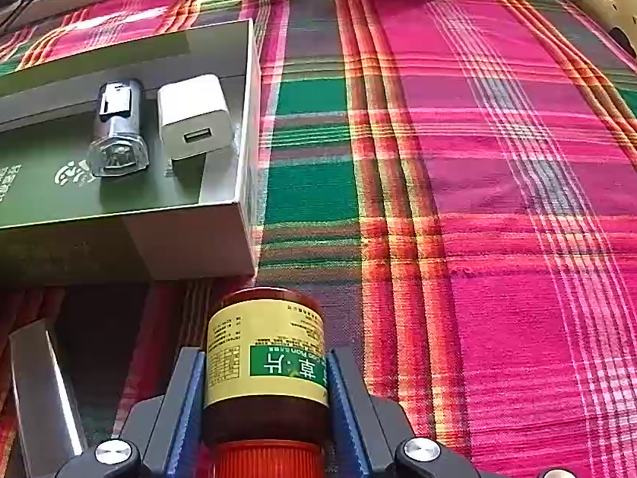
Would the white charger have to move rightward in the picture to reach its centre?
yes
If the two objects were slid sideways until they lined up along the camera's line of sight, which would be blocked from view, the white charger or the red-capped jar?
the white charger
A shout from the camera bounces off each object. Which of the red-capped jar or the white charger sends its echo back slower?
the white charger
